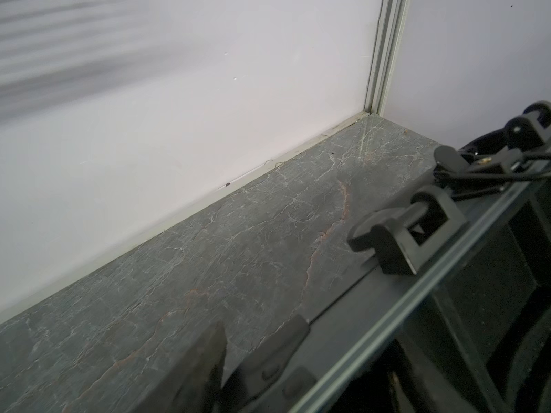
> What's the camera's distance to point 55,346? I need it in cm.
approx. 25.9 cm
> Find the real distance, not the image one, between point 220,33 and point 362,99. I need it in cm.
approx. 34.4 cm
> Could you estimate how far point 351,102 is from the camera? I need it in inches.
approx. 19.6 in
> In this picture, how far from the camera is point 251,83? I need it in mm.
approx. 352 mm
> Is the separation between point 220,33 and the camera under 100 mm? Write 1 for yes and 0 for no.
0
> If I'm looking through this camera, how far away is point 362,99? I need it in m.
approx. 0.511 m
